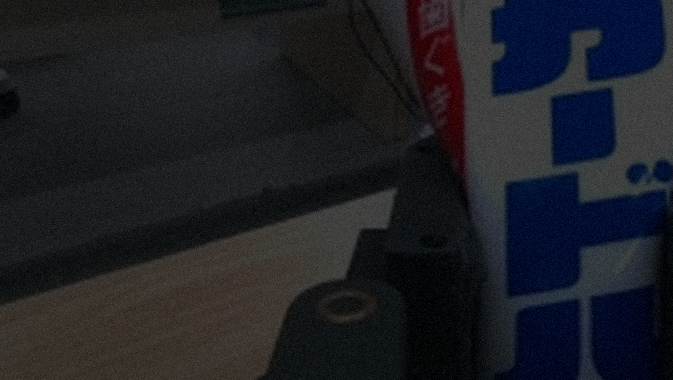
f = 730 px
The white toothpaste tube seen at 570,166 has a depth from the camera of 8.1 cm.
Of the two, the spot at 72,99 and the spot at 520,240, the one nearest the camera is the spot at 520,240.
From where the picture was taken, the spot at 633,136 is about 8.0 cm away.
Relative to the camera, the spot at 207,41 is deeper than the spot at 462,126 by 192.4 cm.
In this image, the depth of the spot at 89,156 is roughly 152.4 cm.
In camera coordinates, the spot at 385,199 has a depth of 42.0 cm.
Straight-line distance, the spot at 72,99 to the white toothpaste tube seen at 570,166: 174.7 cm.
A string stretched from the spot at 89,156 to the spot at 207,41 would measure 59.8 cm.
